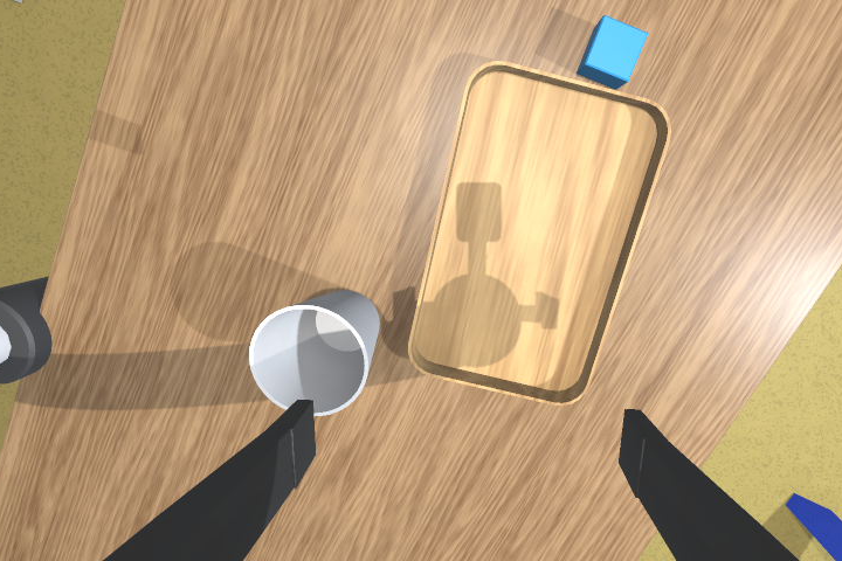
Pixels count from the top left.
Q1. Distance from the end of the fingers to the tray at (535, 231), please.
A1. 28.7 centimeters

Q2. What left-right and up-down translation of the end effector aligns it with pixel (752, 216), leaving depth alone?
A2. 25.1 centimeters to the right / 4.6 centimeters up

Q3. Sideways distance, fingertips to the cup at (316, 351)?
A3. 14.7 centimeters to the left

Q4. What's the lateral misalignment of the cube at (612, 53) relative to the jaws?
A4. 10.6 centimeters to the right

